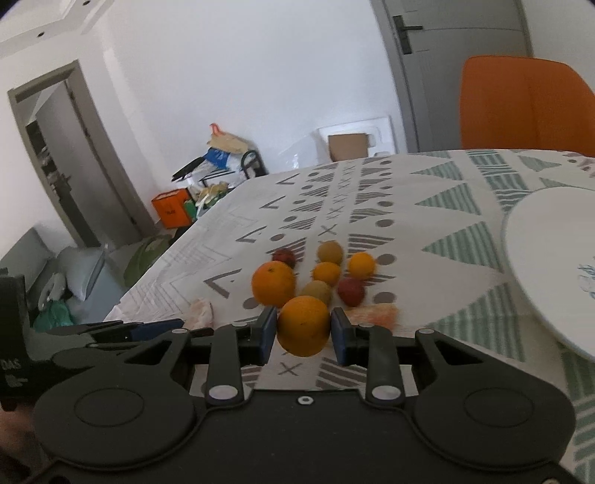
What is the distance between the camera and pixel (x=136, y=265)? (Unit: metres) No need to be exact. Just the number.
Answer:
2.19
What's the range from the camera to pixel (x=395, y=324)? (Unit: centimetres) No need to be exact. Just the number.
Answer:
19
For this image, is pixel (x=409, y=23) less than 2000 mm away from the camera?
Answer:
yes
